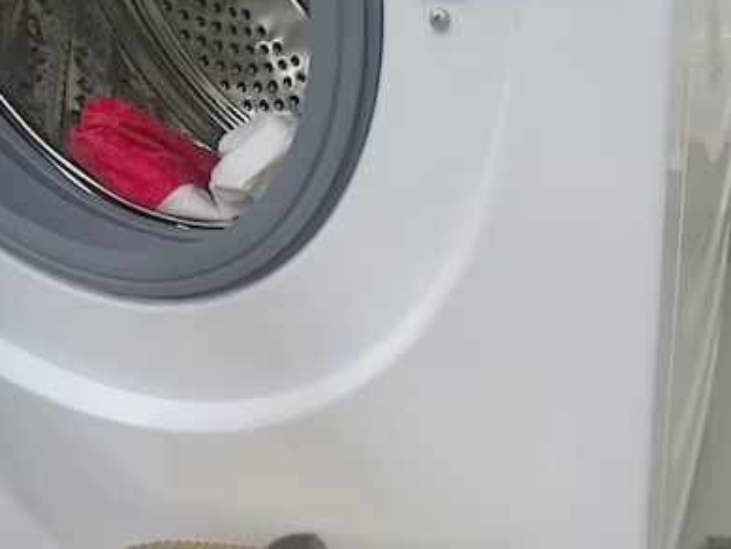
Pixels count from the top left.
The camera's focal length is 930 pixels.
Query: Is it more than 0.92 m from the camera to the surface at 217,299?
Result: no
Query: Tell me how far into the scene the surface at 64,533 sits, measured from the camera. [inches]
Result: roughly 27.2 in
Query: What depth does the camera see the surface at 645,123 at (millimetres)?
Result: roughly 394 mm
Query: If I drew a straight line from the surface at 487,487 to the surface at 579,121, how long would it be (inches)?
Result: roughly 8.4 in
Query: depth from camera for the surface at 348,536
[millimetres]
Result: roughly 571 mm
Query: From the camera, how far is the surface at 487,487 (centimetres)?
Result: roughly 51.0 cm
